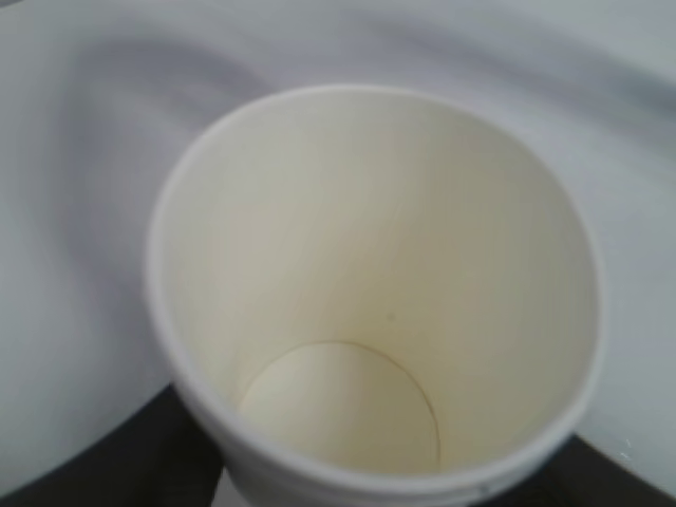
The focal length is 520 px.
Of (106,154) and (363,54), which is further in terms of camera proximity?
(363,54)

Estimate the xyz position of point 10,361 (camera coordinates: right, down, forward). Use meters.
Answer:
(-0.116, 0.044, 0.185)

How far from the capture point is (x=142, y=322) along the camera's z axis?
0.666ft

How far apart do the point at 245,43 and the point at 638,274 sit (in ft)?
0.89

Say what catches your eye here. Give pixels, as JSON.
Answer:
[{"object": "cup", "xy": [370, 286]}]

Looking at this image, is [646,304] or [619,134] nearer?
[646,304]

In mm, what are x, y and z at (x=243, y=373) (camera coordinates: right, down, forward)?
(-27, 39, 147)

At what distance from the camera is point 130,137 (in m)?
0.27

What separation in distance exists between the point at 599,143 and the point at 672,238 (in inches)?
3.14

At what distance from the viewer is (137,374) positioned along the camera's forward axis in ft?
0.62

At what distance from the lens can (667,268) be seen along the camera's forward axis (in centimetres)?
26.5

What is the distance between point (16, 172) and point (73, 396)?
122mm

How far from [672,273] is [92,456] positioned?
27.7cm

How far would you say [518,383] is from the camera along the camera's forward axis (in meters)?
0.10

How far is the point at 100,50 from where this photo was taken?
32.0 centimetres

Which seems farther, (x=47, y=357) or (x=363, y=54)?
(x=363, y=54)

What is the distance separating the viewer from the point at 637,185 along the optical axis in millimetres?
308

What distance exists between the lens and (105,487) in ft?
0.22
